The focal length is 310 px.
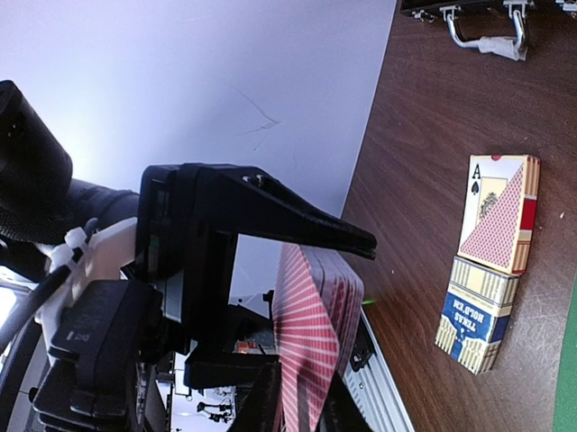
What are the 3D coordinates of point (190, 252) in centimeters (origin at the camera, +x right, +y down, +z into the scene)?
(-4.1, 1.5, 11.8)

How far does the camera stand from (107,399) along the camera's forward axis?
47mm

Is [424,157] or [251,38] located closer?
[424,157]

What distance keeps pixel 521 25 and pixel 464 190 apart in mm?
167

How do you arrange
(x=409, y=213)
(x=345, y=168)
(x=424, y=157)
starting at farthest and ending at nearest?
(x=345, y=168) > (x=409, y=213) > (x=424, y=157)

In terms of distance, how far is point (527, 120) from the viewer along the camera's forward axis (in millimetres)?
192

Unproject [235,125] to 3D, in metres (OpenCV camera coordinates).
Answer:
(-0.101, -0.156, 0.519)

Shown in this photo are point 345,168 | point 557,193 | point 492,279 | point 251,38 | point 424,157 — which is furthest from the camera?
point 345,168

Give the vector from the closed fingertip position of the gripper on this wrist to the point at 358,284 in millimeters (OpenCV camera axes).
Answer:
(19, -32, 1)

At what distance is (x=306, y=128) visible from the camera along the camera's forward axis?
1.746 feet

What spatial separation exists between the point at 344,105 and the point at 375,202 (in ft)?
0.607

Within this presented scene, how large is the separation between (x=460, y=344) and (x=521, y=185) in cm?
14.7

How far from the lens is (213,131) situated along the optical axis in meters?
0.519

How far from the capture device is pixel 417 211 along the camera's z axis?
0.347 meters

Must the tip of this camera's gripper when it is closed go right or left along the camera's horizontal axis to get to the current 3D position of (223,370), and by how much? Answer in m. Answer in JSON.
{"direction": "left", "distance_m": 0.034}

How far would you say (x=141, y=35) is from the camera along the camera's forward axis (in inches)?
15.90

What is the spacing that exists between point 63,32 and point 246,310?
0.562 meters

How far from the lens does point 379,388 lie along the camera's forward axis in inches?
14.87

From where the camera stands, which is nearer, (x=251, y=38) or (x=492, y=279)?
(x=492, y=279)

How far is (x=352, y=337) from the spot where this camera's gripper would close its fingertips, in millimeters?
23

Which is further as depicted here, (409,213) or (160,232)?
(409,213)

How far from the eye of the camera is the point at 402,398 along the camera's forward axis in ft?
1.056

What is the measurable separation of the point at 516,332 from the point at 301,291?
20.8 centimetres

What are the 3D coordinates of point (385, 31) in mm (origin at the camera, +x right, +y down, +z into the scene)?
(155, -308, 435)

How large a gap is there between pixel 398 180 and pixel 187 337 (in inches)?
13.28

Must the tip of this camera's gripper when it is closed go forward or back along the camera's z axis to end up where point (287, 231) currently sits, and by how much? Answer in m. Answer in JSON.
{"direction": "forward", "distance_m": 0.027}

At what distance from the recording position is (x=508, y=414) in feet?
0.569
